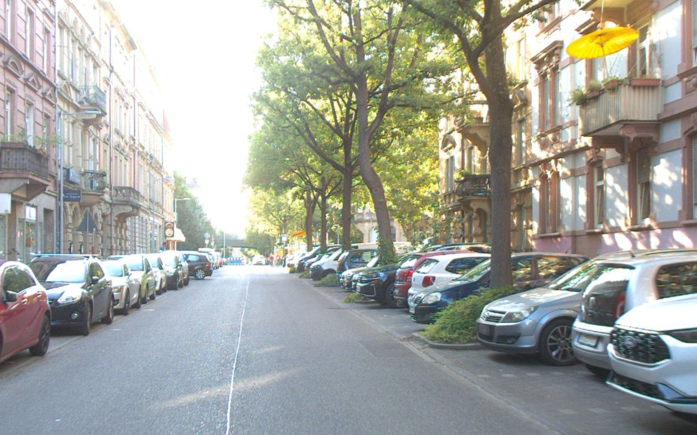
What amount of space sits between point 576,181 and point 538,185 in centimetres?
359

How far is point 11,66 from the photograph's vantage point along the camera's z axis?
30542 mm

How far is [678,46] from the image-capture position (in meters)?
23.4

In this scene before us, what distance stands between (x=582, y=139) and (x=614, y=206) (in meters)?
3.48

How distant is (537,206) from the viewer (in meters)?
34.0

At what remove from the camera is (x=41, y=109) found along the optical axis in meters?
35.0

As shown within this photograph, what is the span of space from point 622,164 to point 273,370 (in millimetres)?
18265

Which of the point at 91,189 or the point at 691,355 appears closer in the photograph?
the point at 691,355

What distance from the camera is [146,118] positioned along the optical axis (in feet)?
227

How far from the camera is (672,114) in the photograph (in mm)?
23273

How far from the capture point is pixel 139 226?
64.5 meters

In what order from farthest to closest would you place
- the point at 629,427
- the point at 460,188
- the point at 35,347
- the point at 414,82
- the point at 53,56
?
1. the point at 460,188
2. the point at 53,56
3. the point at 414,82
4. the point at 35,347
5. the point at 629,427

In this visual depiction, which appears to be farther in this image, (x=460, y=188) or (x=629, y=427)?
(x=460, y=188)

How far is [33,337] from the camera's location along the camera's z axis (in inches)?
493

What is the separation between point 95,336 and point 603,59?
1894 centimetres

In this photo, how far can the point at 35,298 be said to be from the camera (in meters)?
12.6

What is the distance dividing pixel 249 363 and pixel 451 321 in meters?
3.93

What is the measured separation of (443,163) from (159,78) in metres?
33.4

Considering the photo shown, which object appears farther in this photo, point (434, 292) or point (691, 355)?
point (434, 292)

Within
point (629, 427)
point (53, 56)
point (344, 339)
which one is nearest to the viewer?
point (629, 427)

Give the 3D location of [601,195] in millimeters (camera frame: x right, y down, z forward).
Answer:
(8487, -687, 29243)

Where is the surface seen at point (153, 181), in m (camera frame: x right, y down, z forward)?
(-16.77, -2.95, 73.32)

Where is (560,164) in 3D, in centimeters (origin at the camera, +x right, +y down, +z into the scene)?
(764, -183, 3148)
